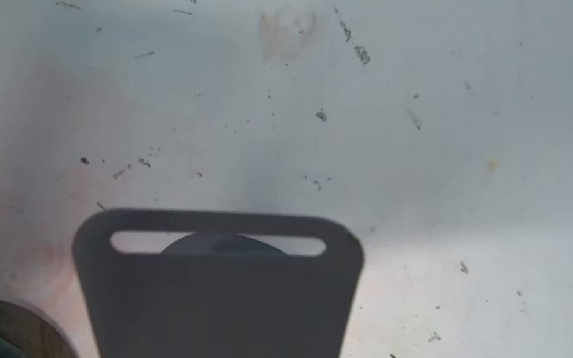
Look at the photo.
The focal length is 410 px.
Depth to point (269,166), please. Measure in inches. About 7.5 in.
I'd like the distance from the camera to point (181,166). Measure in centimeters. About 18.3 cm.
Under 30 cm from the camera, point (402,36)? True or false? True.
